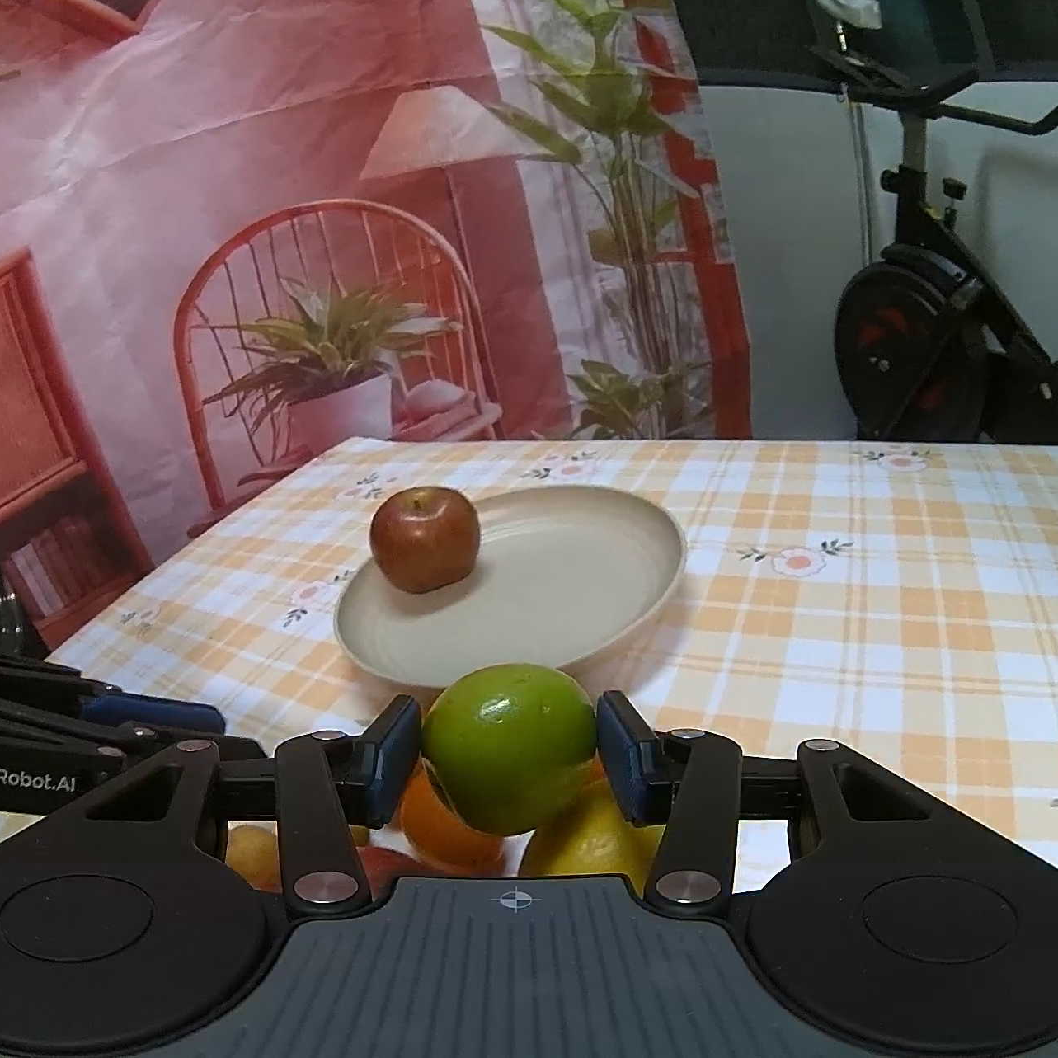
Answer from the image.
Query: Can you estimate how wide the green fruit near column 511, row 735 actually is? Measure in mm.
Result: 40
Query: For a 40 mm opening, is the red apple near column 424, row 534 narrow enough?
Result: No.
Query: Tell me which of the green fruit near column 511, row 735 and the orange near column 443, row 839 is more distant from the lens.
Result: orange
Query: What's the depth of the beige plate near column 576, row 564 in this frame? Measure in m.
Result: 0.362
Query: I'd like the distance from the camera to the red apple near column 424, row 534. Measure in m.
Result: 0.349
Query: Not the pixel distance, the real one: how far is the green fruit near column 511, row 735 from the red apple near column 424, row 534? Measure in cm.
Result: 23.4
